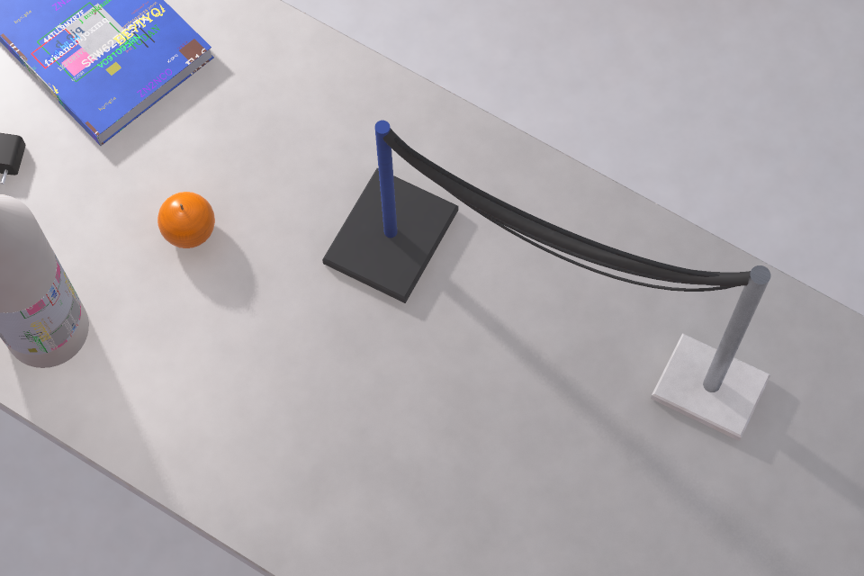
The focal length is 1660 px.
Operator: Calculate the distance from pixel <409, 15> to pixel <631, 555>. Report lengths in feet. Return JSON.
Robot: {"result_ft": 4.0}
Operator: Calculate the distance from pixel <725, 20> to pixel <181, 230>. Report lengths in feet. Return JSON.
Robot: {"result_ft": 3.9}
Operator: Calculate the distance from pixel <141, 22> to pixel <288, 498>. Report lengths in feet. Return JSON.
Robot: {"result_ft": 1.9}
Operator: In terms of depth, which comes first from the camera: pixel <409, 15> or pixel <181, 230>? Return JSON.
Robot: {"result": "pixel <181, 230>"}
